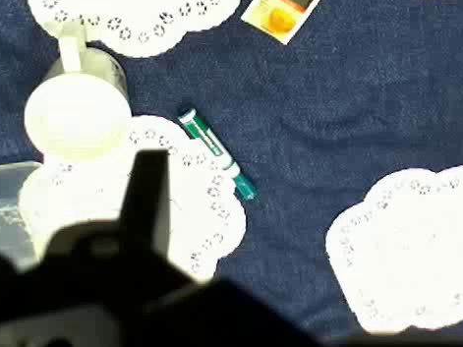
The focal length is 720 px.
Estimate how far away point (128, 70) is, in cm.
73.6
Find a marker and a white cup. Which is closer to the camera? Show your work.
Marker: pixel (197, 128), depth ≈ 76.6 cm
White cup: pixel (79, 115), depth ≈ 66.0 cm
Compare the depths: 66.0 < 76.6
Closer: white cup
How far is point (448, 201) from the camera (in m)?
0.837
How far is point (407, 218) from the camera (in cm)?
84.4
